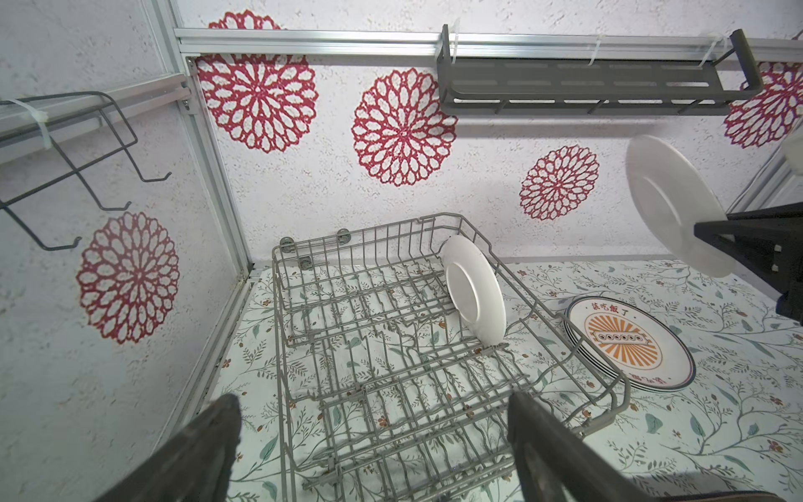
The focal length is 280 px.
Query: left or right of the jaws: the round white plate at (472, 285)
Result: right
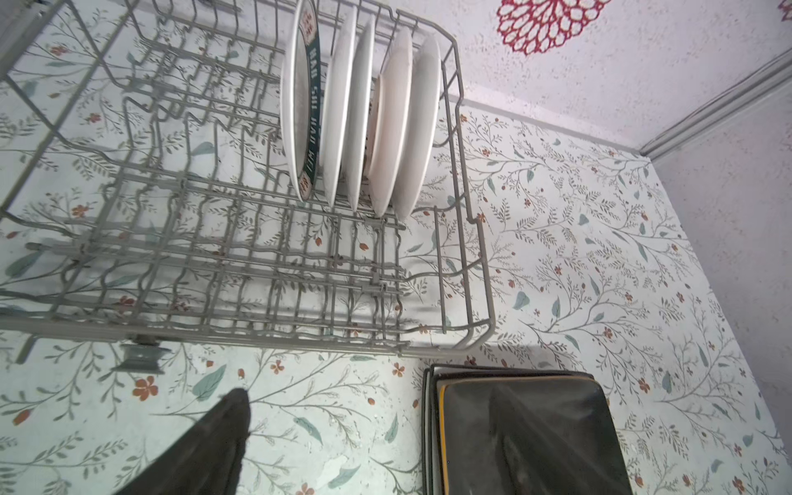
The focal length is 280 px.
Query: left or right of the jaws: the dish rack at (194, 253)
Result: left
